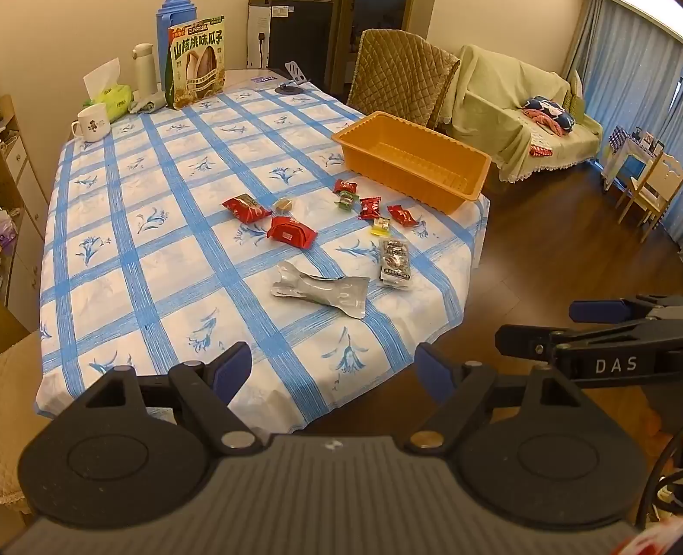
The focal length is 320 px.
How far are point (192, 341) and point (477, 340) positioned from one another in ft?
4.014

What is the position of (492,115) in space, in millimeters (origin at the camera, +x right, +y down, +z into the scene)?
(988, -1044, 1737)

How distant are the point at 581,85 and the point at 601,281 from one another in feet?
9.883

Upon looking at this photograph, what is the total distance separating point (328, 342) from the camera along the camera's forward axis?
348 mm

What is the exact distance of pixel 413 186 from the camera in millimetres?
521

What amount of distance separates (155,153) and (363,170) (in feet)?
1.414

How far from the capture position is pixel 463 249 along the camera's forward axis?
481 mm

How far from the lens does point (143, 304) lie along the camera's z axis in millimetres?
340

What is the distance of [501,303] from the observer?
1419mm

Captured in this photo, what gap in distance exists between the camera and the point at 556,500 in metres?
0.036

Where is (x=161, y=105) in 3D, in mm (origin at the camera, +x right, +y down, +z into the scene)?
(-498, -475, 696)

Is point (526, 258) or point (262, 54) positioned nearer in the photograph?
point (262, 54)

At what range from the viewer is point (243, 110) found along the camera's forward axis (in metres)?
0.724

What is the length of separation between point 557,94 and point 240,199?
3.916m

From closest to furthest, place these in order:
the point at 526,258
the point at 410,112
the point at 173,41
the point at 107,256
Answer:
the point at 107,256 → the point at 173,41 → the point at 410,112 → the point at 526,258

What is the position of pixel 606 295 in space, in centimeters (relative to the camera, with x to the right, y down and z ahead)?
(175.1, 13.6, 159.3)

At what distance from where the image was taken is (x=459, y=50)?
6.208 ft

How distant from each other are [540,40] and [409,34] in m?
2.826

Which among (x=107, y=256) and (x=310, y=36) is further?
(x=310, y=36)

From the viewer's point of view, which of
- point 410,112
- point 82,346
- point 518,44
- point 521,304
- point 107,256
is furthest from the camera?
point 518,44

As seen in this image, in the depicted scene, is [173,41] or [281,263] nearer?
[281,263]

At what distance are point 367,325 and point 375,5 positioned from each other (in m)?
3.413

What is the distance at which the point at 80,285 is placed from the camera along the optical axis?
13.34 inches
